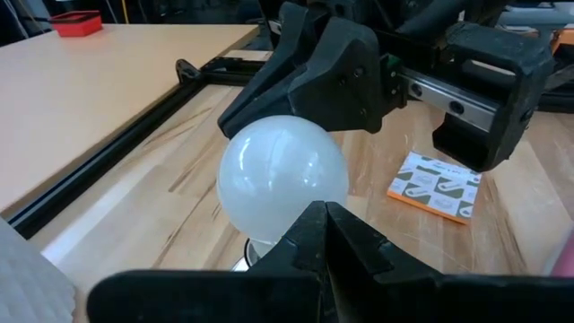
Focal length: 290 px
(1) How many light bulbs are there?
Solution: There is one light bulb.
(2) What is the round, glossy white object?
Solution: It is a light bulb.
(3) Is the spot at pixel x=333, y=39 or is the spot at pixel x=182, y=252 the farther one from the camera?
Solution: the spot at pixel x=182, y=252
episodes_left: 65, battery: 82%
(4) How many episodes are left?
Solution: 65 episodes
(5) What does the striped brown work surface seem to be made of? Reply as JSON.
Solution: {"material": "wood"}
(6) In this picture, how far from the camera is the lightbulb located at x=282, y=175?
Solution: 121 mm
